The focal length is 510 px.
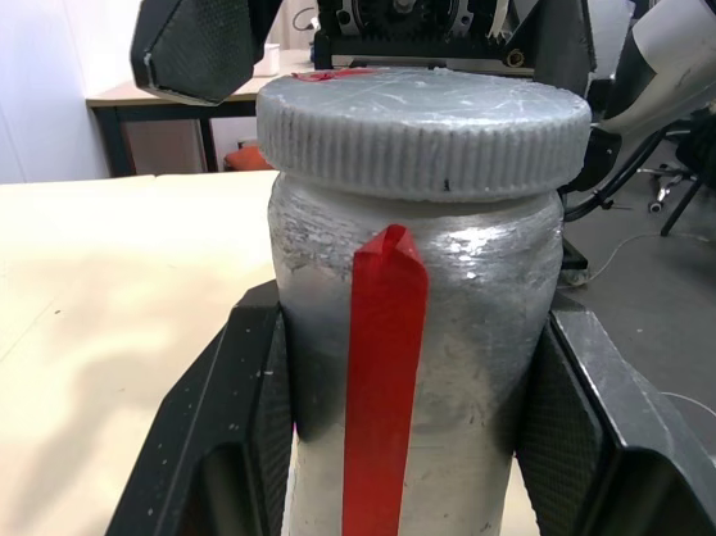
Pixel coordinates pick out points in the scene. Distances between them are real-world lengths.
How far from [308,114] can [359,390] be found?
0.037 m

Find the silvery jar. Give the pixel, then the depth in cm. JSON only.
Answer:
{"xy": [466, 335], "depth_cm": 6.5}

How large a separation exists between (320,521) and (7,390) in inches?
13.90

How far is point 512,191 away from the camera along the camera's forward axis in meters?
0.061

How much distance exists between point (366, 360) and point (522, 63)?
4.06 inches

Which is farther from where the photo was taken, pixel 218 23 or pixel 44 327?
pixel 44 327

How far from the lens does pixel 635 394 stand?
6.2 cm

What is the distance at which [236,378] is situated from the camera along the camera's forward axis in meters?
0.066

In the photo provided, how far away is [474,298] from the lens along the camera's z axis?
2.50 inches

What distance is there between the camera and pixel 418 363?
66mm

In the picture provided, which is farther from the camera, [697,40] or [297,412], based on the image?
[697,40]

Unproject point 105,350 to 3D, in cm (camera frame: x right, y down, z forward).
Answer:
(-19.1, 6.3, 38.1)

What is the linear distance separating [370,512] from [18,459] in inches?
11.96

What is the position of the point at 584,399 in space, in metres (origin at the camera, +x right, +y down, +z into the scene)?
(0.028, 0.016, 0.063)

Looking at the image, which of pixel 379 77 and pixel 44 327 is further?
pixel 44 327

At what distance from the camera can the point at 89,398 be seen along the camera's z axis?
0.337 metres

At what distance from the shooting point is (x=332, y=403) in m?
0.074

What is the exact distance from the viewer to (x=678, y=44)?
0.260m
